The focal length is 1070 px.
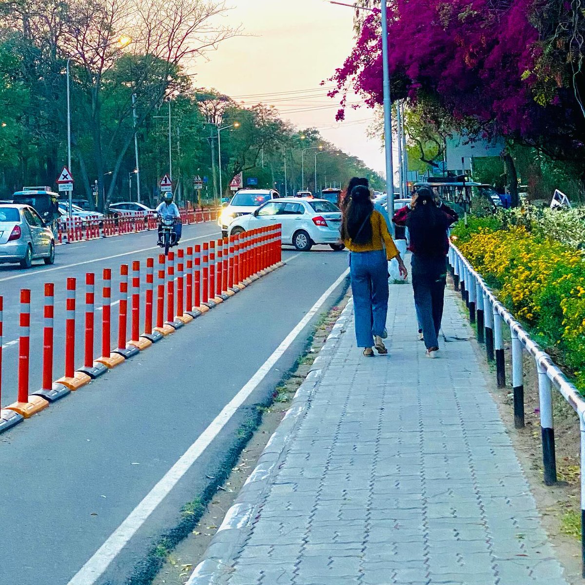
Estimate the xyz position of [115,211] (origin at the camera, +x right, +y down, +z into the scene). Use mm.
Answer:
(-9881, -4485, 59719)

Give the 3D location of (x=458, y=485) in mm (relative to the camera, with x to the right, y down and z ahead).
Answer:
(969, 1121, 6234)

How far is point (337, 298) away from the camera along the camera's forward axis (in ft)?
63.1

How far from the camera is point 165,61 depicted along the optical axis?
58469 millimetres

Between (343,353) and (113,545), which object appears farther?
(343,353)

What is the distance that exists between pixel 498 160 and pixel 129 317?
31.0 meters

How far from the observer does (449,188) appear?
1667 inches

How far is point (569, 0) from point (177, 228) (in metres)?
16.1

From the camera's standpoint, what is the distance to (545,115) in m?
20.4

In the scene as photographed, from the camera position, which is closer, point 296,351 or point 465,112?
point 296,351

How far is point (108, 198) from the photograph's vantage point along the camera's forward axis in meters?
59.6

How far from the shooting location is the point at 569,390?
5168 mm

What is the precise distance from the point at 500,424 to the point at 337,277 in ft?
51.7

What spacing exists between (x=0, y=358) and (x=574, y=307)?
444 centimetres

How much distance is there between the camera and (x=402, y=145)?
5941 centimetres

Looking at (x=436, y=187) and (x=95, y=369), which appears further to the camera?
(x=436, y=187)

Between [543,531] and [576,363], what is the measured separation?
246cm

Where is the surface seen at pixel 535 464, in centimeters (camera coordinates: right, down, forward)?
(152, 107, 668)

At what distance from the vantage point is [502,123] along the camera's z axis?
2061 centimetres

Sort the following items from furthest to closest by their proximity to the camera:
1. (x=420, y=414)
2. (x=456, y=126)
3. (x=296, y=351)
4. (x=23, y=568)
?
(x=456, y=126) → (x=296, y=351) → (x=420, y=414) → (x=23, y=568)

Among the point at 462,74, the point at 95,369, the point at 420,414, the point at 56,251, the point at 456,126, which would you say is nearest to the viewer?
the point at 420,414

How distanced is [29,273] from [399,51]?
944 cm

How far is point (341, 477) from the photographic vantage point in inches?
258
